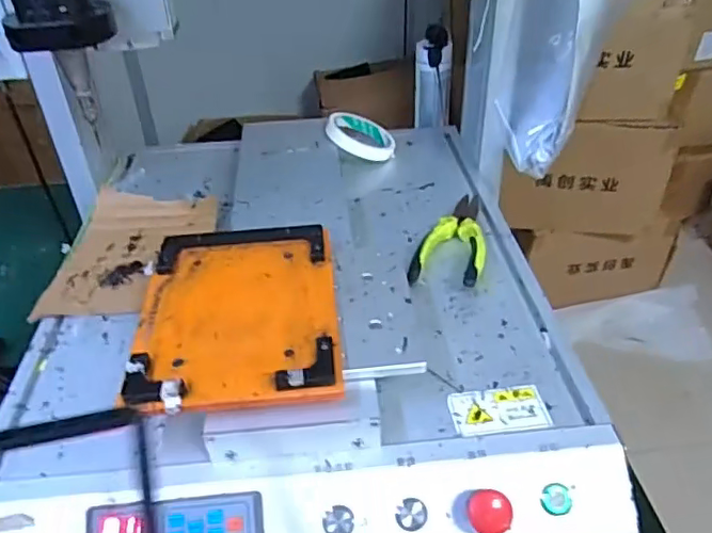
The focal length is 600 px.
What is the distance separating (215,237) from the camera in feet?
1.818

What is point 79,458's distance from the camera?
436 millimetres

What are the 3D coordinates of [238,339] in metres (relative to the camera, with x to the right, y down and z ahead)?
(-0.088, 0.055, 0.451)

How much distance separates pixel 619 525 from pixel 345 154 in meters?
0.494

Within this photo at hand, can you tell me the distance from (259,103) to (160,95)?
36.3 centimetres

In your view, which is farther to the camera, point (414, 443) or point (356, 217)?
point (356, 217)

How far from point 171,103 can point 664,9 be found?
1.640m

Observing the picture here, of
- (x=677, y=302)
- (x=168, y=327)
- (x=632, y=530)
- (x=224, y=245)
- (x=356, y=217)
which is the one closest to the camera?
(x=632, y=530)

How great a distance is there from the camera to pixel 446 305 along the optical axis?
0.547 m

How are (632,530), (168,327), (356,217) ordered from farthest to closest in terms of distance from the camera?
(356,217) → (168,327) → (632,530)

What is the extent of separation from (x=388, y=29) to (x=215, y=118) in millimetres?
728

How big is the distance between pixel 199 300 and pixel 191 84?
1.927 meters

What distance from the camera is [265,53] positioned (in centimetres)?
219.6

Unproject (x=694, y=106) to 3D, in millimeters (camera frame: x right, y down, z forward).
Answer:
(1042, -495, 1877)

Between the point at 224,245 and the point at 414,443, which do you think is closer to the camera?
the point at 414,443

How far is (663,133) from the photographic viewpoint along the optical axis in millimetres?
1454

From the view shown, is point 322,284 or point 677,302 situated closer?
point 322,284

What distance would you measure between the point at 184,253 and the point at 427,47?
46.6cm

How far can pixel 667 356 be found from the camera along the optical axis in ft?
5.568

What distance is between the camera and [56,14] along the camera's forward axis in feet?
1.510

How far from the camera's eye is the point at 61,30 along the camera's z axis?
0.464 m

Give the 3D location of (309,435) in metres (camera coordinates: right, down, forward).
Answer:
(-0.033, 0.119, 0.424)

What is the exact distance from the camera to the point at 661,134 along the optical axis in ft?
4.776
